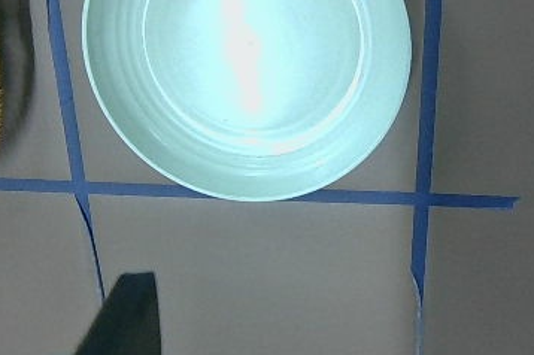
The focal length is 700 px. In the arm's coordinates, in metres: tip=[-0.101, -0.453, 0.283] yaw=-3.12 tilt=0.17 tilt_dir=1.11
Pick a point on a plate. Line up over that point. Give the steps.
Plate: at (246, 30)
Where the gripper would land: (380, 24)
Offset right in the picture ≈ -0.081 m
Offset up in the picture ≈ -0.006 m
Picture right, in the arm's axes = (cos(yaw), sin(yaw)) = (cos(-3.12), sin(-3.12)) = (-1.000, -0.022)
Picture up, in the arm's axes = (-sin(yaw), cos(yaw)) = (0.022, -1.000)
Move = offset right · picture right + offset up · picture up = -0.081 · (-1.000, -0.022) + (-0.006) · (0.022, -1.000) = (0.081, 0.008) m
Target = tip + move = (-0.101, -0.453) + (0.081, 0.008) = (-0.020, -0.445) m
Distance to move = √(0.081² + 0.008²) = 0.081 m
Lined up already (within 0.02 m)? 0.081 ≥ 0.02, so no
